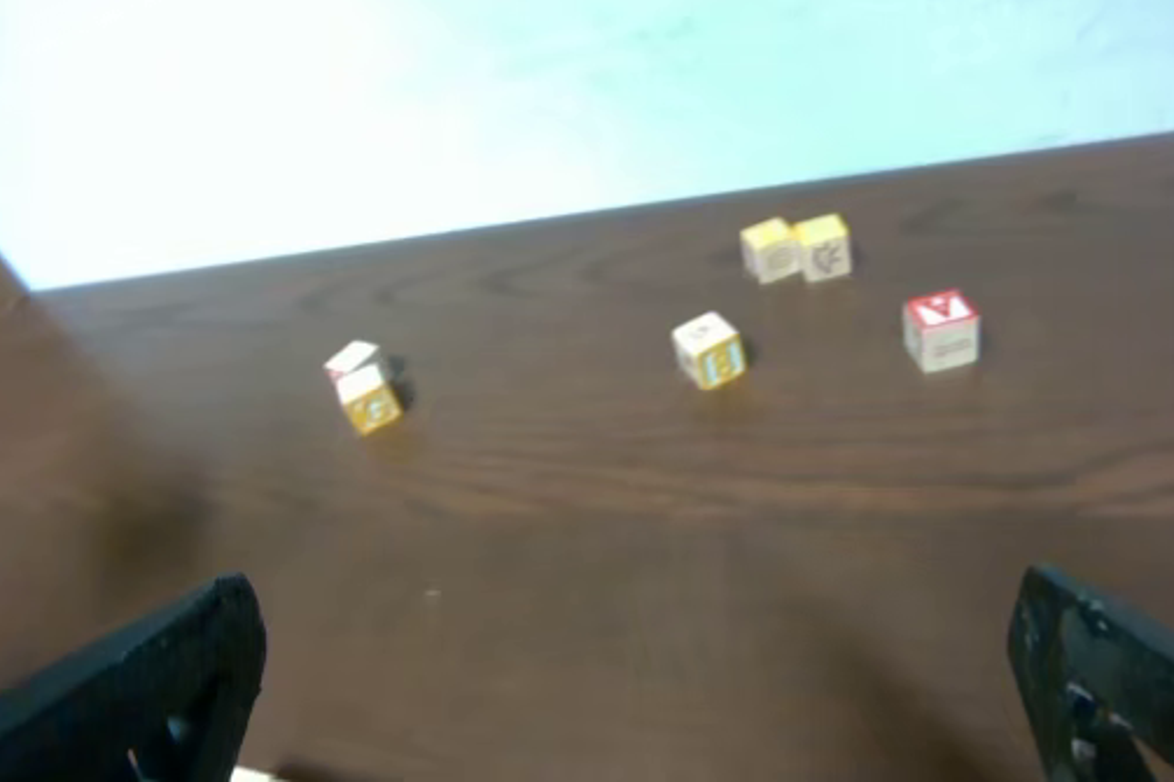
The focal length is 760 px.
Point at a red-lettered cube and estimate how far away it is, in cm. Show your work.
Pixel: (941, 318)
Edges: (935, 296), (950, 366)
Apparent size = √((950 - 935)² + (366 - 296)²) = 72 px
Physical size ≈ 3.8 cm
Distance = focal length · physical size / apparent size = 760 · 3.8 / 72 = 40.1 cm
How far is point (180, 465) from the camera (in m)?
0.539
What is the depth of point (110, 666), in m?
0.070
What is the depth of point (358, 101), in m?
0.665
